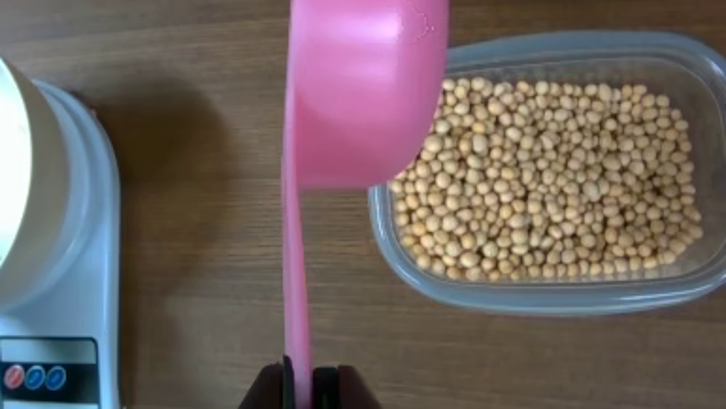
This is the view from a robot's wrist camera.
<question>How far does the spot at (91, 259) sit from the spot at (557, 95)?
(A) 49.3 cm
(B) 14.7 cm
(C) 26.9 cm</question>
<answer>(C) 26.9 cm</answer>
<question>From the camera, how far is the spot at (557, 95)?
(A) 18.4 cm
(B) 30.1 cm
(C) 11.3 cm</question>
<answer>(B) 30.1 cm</answer>
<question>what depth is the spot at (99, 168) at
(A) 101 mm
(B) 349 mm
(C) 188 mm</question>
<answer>(B) 349 mm</answer>
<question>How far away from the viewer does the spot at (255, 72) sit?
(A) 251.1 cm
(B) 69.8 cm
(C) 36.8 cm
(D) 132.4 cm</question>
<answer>(C) 36.8 cm</answer>
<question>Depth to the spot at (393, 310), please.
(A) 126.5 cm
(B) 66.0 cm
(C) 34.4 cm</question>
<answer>(C) 34.4 cm</answer>
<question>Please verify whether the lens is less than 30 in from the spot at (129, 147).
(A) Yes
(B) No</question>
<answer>(A) Yes</answer>
